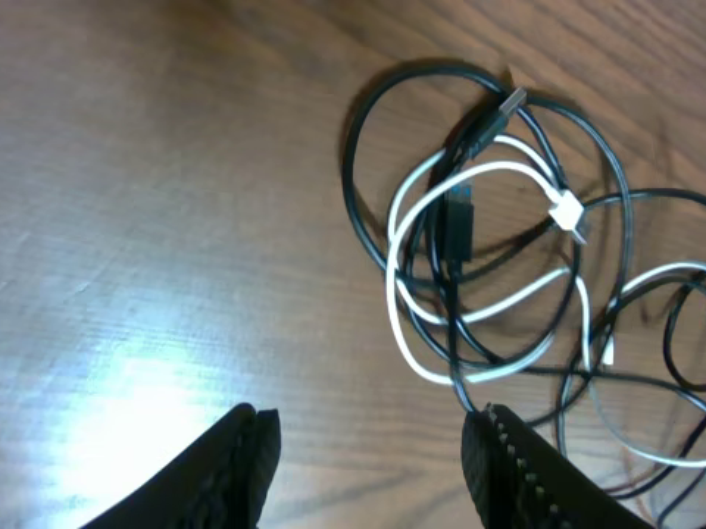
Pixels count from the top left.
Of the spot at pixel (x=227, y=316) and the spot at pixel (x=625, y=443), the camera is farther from the spot at pixel (x=625, y=443).
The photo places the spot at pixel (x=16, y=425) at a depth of 0.183 m.
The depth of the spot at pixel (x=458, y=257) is 0.229 m.
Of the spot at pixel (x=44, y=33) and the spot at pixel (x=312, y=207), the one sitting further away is the spot at pixel (x=312, y=207).
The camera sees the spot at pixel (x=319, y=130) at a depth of 0.192 m.
